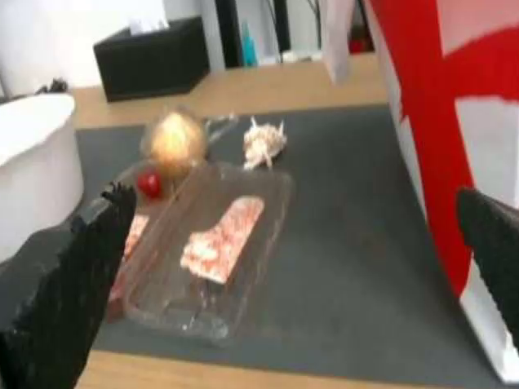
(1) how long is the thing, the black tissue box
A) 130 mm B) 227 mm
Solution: B
